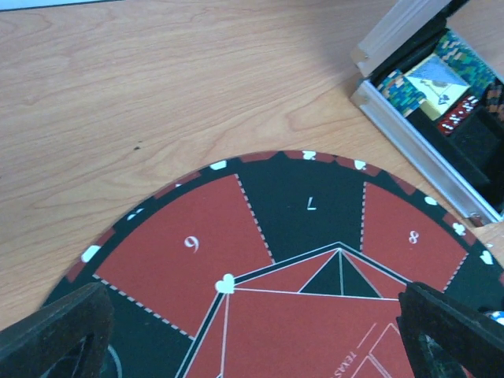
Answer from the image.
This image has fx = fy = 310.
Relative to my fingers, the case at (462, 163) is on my right.
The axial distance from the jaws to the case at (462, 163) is 267 mm.
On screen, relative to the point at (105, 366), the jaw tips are higher.
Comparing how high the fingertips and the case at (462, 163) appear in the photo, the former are lower.
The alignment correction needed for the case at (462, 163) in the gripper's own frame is 244 mm right and 49 mm down.
